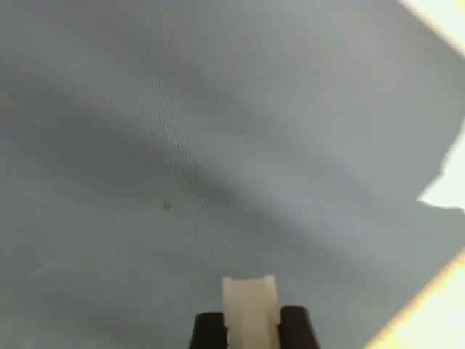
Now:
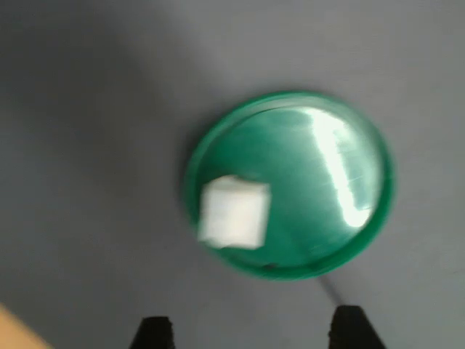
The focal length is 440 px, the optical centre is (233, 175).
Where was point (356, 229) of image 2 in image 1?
out of view
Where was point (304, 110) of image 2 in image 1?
out of view
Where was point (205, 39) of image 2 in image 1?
out of view
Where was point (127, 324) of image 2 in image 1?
out of view
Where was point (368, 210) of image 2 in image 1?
out of view
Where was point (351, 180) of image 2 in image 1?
out of view
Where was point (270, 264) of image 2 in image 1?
out of view
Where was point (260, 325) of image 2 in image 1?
out of view
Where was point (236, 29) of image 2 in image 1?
out of view
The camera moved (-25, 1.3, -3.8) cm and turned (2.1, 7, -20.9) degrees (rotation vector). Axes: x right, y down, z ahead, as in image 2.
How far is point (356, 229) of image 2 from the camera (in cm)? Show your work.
In image 1: out of view, so can't triangulate
Estimated depth ≈ 19.9 cm
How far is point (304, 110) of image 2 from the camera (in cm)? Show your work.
In image 1: out of view, so can't triangulate
Estimated depth ≈ 17.6 cm
